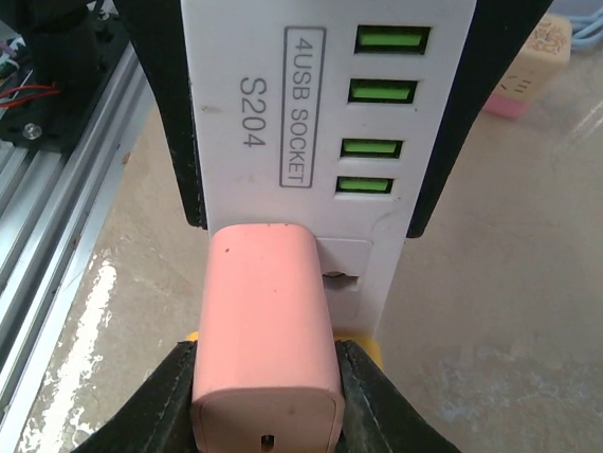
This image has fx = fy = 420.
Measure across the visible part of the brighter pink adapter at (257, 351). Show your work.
Real span ≈ 2.5 cm
Opposite edges: (197, 351), (334, 351)
Span in the image = 334 - 197 = 137 px
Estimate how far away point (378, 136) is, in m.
0.09
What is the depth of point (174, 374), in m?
0.08
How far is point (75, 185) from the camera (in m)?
0.36
